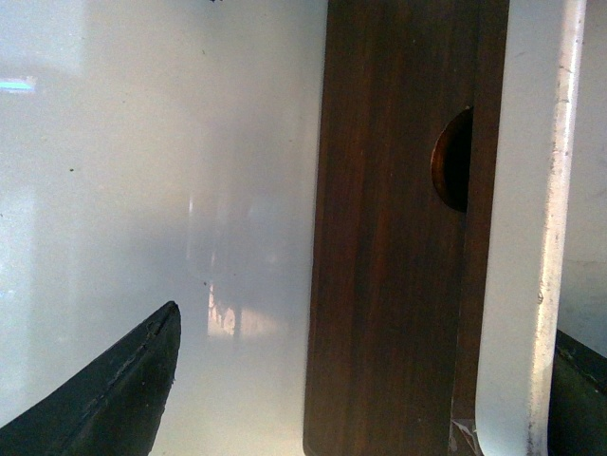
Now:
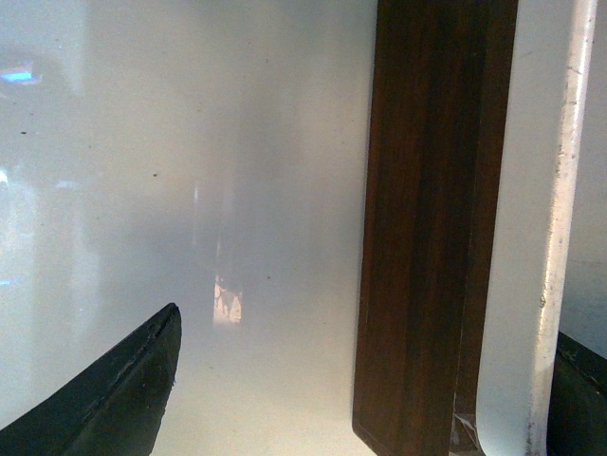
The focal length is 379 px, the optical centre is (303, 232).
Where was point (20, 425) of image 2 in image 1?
on the gripper
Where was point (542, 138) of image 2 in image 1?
moved
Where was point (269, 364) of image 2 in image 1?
hidden
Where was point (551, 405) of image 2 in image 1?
on the gripper
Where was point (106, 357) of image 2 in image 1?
on the gripper
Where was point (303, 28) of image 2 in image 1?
out of view
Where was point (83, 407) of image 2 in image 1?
on the gripper
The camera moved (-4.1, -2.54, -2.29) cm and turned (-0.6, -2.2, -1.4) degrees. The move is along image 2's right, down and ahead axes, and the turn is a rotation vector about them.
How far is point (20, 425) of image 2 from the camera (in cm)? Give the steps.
Match in image 1: it moves with the camera, so can't triangulate
Depth by eye ~ 6.2 cm
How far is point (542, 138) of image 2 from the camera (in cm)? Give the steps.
Match in image 1: it moved, so can't triangulate
Depth by eye ~ 7.4 cm
